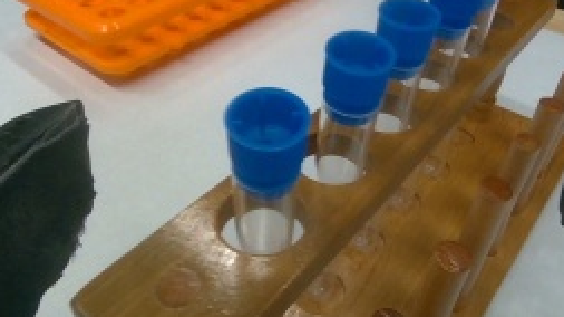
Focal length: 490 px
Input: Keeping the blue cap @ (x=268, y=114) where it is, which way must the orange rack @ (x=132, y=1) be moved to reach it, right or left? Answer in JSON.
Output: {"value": "right"}
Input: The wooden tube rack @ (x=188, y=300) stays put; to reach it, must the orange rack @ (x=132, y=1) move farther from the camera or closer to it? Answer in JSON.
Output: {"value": "closer"}
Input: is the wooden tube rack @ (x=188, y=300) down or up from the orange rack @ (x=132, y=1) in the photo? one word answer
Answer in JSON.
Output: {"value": "down"}
